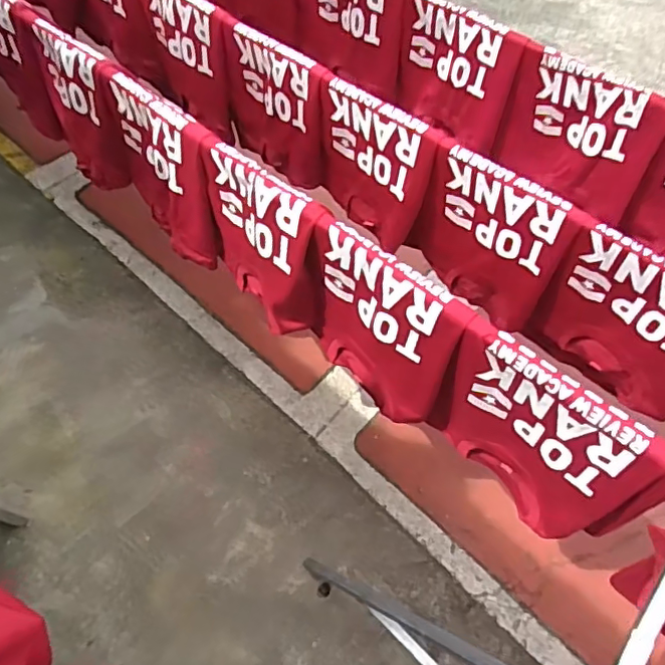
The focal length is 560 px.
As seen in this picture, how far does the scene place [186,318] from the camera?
1611 millimetres

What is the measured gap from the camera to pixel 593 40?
235.4cm

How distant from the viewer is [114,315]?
1630 mm

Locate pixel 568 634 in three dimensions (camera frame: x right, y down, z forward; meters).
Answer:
(0.523, 0.670, 1.244)

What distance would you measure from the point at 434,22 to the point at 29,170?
1477 mm

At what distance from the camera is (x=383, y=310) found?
3.025 feet

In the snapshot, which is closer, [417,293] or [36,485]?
[417,293]

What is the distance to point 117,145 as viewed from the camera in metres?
1.332

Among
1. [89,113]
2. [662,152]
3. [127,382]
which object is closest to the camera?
[662,152]

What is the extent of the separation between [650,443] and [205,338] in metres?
1.165

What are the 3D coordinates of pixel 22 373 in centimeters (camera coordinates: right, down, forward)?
(-85.8, 11.3, 155.1)

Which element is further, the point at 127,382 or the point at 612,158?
the point at 127,382

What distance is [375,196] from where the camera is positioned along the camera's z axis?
1245 millimetres

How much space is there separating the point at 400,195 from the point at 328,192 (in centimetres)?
30.5

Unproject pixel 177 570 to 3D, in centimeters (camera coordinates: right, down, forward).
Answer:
(-36.1, 55.3, 130.5)

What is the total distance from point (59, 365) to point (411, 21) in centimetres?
127.5

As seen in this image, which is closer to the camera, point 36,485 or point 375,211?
point 375,211

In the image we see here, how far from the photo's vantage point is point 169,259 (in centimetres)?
171.6

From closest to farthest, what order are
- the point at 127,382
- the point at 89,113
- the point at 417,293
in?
the point at 417,293 < the point at 89,113 < the point at 127,382

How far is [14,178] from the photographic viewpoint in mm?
1944

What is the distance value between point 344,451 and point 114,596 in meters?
0.627

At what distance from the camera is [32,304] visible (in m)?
1.646

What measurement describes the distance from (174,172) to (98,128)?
0.299 meters
